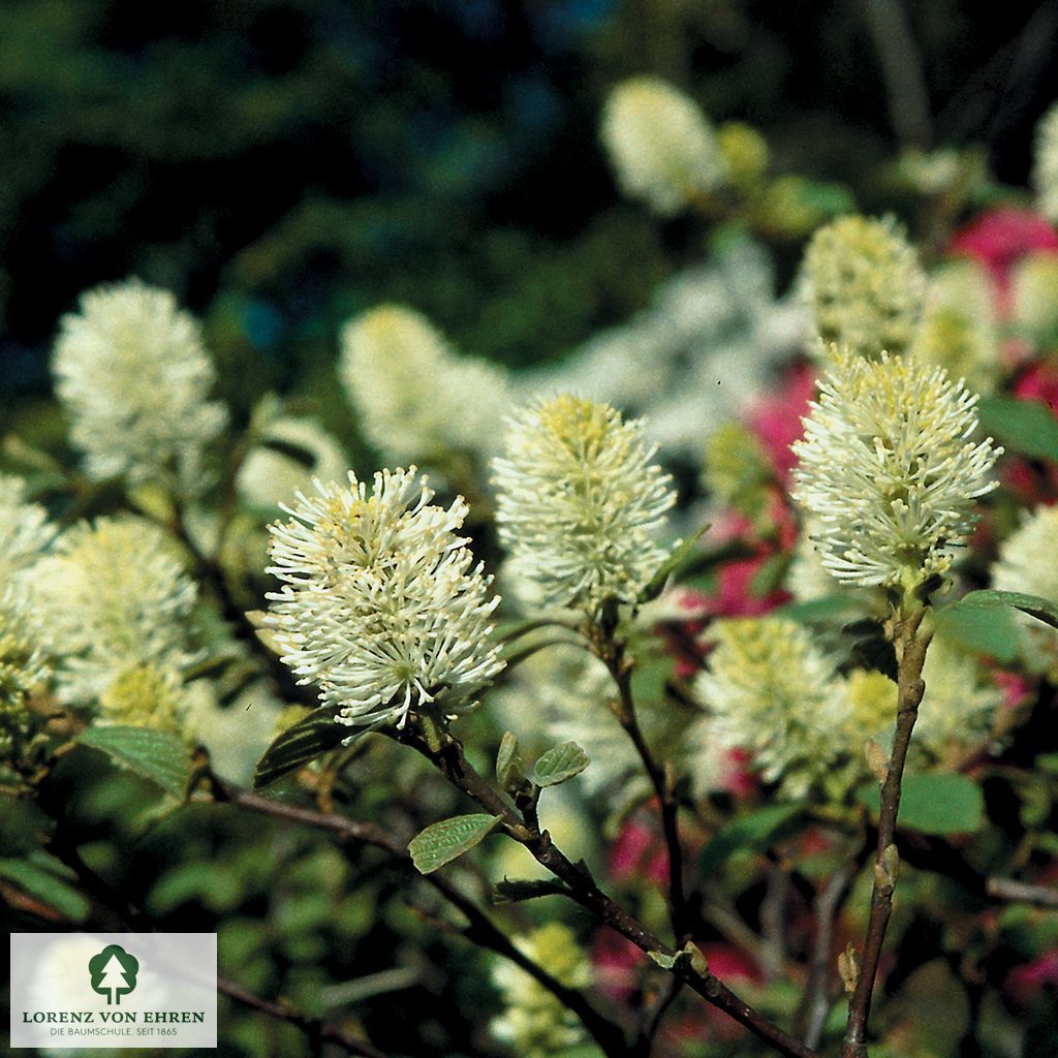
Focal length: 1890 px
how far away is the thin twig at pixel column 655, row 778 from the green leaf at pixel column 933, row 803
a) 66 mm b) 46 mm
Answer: a
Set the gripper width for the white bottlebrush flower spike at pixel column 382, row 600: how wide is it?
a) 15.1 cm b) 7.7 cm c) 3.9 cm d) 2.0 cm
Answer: c
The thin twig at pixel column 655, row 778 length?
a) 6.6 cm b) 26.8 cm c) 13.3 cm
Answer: a
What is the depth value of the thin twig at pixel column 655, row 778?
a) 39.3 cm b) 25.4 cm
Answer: a
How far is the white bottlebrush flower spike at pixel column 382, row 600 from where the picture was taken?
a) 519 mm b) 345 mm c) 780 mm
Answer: b
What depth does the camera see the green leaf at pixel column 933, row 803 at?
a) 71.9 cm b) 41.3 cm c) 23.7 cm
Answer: b
